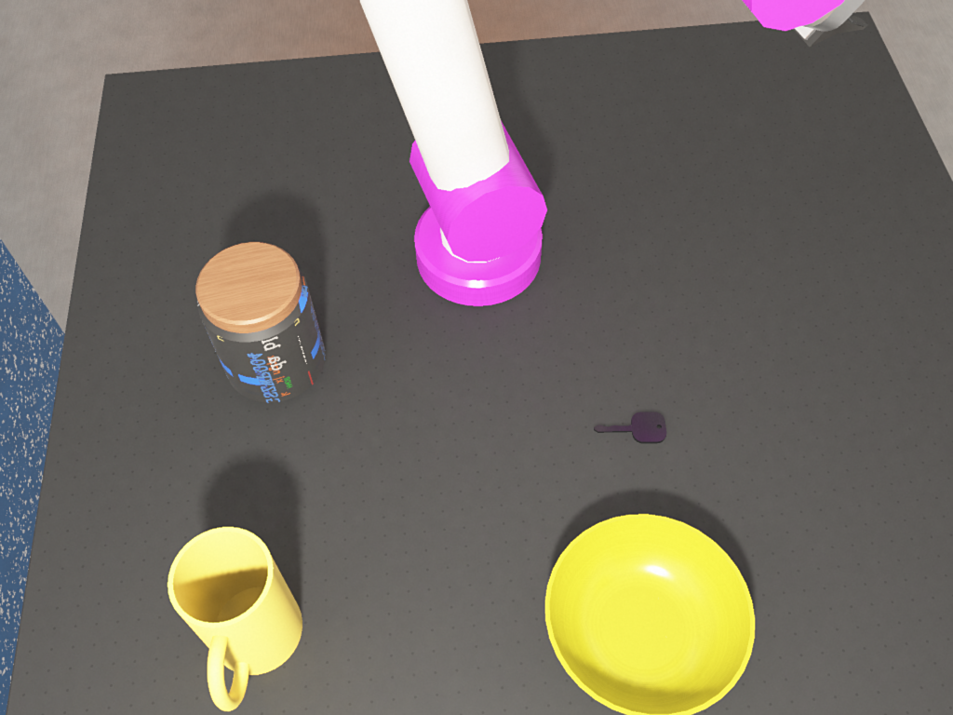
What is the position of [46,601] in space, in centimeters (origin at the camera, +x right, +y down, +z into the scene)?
(-32.0, 18.2, 72.1)

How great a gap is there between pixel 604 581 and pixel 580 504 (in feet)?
0.219

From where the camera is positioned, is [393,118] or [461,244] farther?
[393,118]

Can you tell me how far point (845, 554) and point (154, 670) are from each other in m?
0.515

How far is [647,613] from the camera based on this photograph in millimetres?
704

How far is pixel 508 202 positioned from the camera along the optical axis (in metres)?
0.765

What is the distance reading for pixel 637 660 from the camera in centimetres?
68.5

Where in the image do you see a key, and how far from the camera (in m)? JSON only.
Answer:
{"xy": [641, 427], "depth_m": 0.787}

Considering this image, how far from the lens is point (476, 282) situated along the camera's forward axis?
2.726 feet

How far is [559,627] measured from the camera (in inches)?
26.60

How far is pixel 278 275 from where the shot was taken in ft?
2.410

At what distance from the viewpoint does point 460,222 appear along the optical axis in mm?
762

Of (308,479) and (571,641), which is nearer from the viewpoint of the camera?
(571,641)

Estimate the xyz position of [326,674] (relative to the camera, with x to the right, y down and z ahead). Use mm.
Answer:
(-107, 226, 688)

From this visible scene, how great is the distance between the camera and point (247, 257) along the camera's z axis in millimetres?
744

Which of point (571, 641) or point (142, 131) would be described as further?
point (142, 131)

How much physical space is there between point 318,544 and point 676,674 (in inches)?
11.02

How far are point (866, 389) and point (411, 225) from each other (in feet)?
1.403

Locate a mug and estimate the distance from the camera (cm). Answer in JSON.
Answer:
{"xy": [224, 593], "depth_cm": 70.3}
